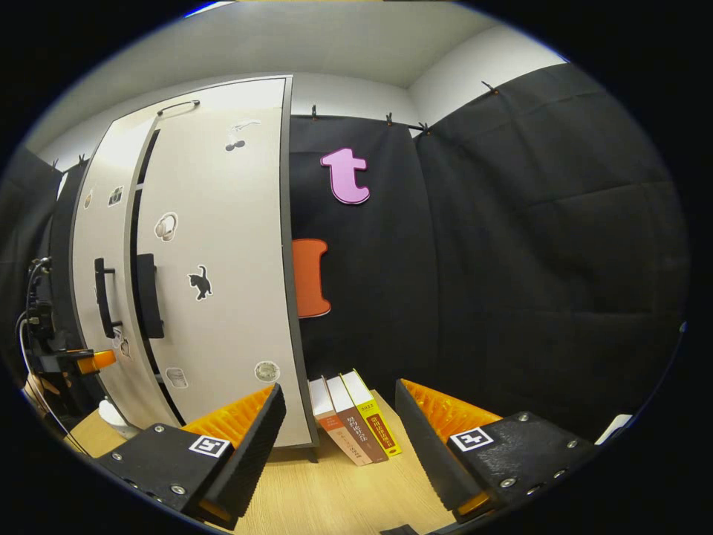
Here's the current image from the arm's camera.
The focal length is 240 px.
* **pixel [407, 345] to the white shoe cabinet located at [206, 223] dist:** 36 inches
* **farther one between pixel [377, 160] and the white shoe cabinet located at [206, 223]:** Pixel [377, 160]
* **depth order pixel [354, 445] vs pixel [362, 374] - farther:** Pixel [362, 374]
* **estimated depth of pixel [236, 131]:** 15 inches
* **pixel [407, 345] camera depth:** 38 inches
